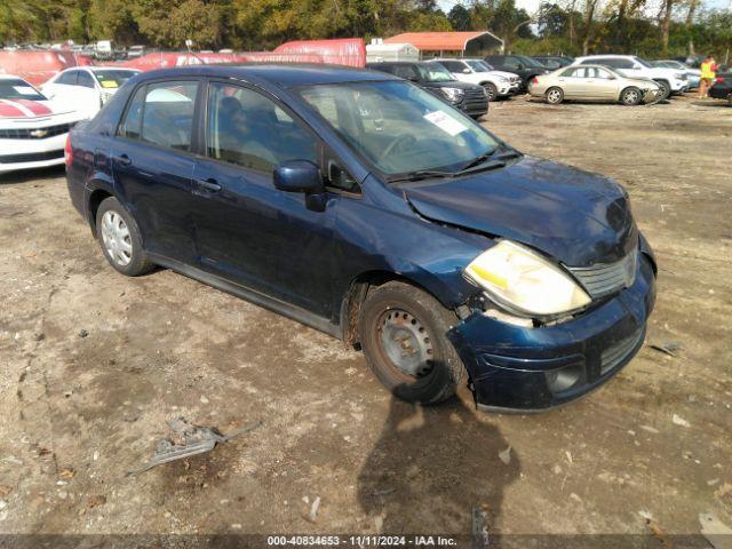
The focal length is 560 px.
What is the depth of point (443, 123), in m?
3.857
